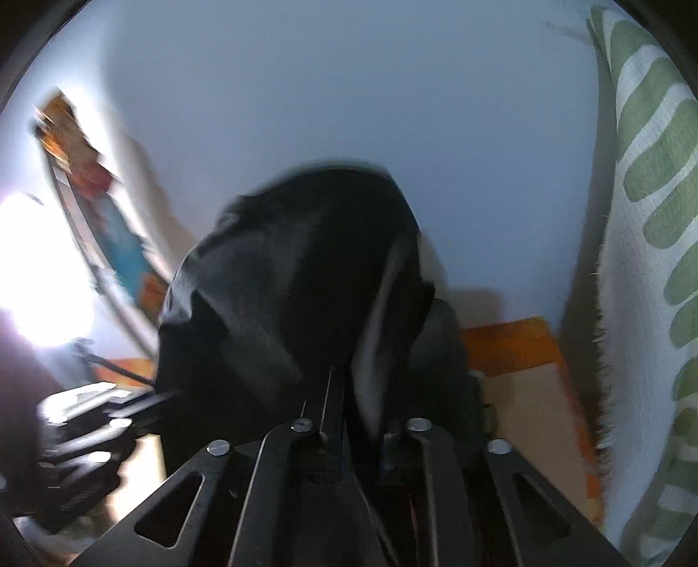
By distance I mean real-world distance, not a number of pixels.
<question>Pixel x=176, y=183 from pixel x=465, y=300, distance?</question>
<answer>36.9 centimeters</answer>
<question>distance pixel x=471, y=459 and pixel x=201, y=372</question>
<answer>14.6 centimeters</answer>
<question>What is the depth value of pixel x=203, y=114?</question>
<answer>18.2 centimeters</answer>
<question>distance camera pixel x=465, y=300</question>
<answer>31.4 centimeters</answer>
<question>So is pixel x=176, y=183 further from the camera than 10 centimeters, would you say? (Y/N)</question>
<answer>Y</answer>
